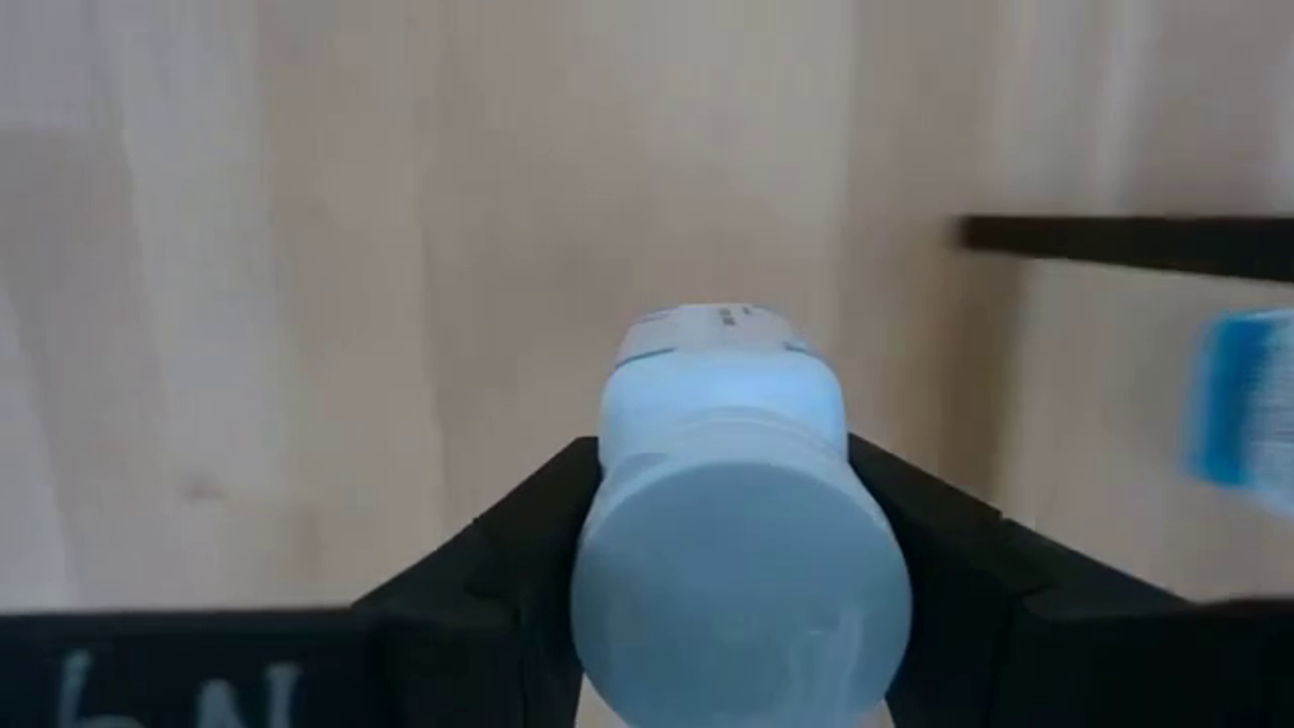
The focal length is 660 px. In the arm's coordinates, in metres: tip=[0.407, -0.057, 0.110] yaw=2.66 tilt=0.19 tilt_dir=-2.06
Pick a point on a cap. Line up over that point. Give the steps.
Cap: at (605, 547)
Going straight down, the gripper lands at: (707, 470)
Offset right in the image ≈ -0.015 m
Offset up in the image ≈ 0.003 m
Image right, in the arm's axes = (cos(yaw), sin(yaw)) = (cos(2.66), sin(2.66)) = (-0.886, 0.463)
Image up, in the arm's axes = (-sin(yaw), cos(yaw)) = (-0.463, -0.886)
Move = offset right × image right + offset up × image up = -0.015 × (-0.886, 0.463) + 0.003 × (-0.463, -0.886) = (0.012, -0.010) m
New position = tip + move = (0.407, -0.057) + (0.012, -0.010) = (0.419, -0.067) m
Distance to move = √(0.012² + (-0.010)²) = 0.016 m
Lined up to begin with (within 0.02 m)? 0.016 < 0.02, so yes
